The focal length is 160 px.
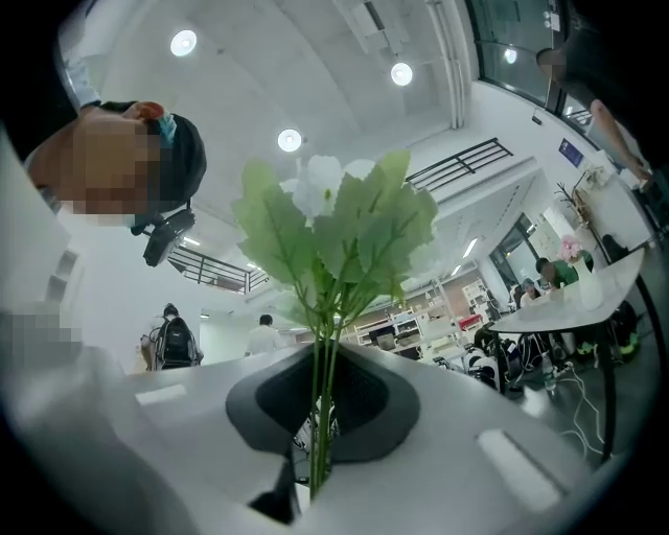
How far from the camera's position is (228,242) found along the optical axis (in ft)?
19.459

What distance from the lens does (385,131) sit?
3459mm

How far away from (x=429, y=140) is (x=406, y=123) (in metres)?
0.839

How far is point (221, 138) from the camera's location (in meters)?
3.091

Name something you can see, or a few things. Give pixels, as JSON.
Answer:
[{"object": "flowers", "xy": [335, 221]}]

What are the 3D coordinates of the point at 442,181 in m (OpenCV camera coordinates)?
(2.214, -1.651, 2.559)

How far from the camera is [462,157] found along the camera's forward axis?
2442 mm

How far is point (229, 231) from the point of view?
548.2cm

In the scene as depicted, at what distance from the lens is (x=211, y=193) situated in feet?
14.049

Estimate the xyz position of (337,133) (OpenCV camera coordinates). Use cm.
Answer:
(14.9, -368.6, 369.9)

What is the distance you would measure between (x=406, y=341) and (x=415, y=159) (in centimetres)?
388.9

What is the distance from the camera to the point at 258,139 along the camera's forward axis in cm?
343.7

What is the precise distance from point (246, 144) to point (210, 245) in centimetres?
446.1

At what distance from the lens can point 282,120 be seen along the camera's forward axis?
3.197m

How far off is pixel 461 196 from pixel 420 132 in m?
2.469
